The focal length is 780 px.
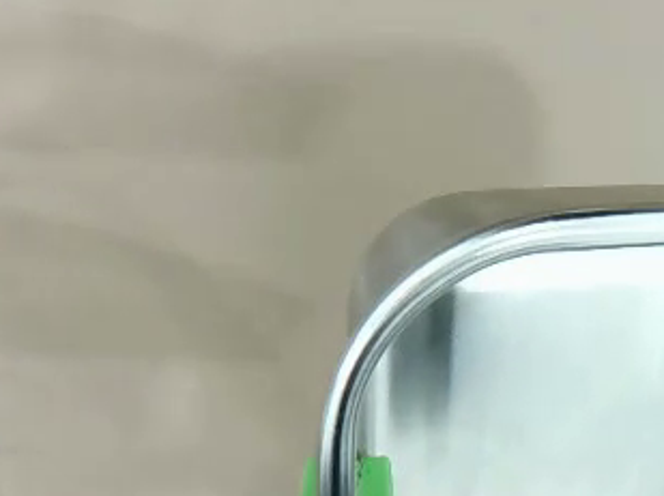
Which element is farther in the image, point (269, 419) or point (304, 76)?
point (269, 419)

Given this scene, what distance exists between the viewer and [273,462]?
31.7 centimetres

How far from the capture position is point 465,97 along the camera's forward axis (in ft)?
0.926

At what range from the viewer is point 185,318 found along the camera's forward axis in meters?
0.297

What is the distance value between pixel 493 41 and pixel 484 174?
5.0 cm

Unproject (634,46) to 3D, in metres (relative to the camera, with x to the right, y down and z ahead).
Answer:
(0.117, -0.079, 0.281)

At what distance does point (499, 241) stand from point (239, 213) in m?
0.187

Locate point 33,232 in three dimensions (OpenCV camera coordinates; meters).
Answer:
(-0.113, -0.007, 0.282)

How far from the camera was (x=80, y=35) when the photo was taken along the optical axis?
26.4 cm

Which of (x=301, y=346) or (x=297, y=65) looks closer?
(x=297, y=65)

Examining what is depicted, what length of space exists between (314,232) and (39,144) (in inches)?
4.26

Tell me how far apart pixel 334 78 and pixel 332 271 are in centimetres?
7.3

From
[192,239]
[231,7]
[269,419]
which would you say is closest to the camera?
[231,7]

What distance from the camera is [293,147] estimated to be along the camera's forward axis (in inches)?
11.11

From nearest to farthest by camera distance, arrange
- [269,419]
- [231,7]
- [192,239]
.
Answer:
[231,7] → [192,239] → [269,419]

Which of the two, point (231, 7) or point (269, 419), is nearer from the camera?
point (231, 7)

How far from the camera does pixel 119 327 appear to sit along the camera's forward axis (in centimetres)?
29.5

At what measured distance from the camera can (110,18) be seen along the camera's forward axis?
26.3cm

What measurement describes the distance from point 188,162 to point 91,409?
0.110m

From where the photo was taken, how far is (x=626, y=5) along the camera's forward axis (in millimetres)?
277

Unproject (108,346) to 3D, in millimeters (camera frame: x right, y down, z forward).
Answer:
(-88, 38, 297)

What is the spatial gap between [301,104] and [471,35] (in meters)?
0.067

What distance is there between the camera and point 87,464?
1.020 ft
